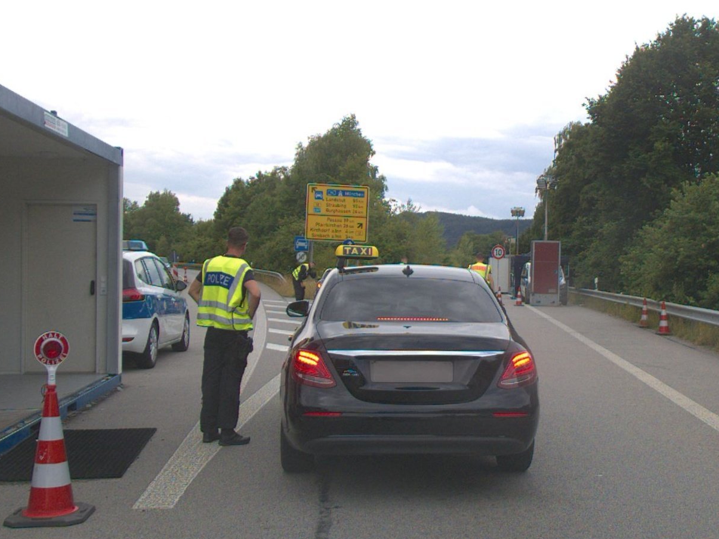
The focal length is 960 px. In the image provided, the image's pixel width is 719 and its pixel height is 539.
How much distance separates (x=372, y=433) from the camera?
6.03 meters

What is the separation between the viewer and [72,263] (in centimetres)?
1227

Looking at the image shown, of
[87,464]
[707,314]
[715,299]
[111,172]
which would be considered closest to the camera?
[87,464]

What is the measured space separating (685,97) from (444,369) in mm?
36669

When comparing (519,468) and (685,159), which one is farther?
(685,159)

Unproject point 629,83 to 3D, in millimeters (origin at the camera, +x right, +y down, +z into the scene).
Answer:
(11551, -7630, 40457)

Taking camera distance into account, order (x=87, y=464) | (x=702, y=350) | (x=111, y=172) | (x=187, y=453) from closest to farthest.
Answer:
(x=87, y=464) → (x=187, y=453) → (x=111, y=172) → (x=702, y=350)

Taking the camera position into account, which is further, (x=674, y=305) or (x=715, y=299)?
(x=674, y=305)

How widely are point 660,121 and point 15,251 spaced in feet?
107

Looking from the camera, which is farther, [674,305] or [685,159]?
[685,159]

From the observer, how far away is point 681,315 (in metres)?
22.3

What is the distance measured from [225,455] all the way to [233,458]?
0.10m

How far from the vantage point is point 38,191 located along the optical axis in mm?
12159

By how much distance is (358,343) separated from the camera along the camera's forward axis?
6182mm

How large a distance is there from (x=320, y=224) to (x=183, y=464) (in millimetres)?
44715

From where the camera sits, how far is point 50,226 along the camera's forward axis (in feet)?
40.1

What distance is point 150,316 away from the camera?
13872 millimetres

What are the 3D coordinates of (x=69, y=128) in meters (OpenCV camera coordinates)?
(-2.79, -1.30, 9.62)

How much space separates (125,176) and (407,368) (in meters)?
7.02

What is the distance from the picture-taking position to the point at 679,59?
132 ft

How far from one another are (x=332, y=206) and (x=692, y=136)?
66.0ft

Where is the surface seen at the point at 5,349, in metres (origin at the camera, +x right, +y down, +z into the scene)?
(-4.26, 0.92, 12.13)

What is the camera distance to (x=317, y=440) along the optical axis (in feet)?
19.9
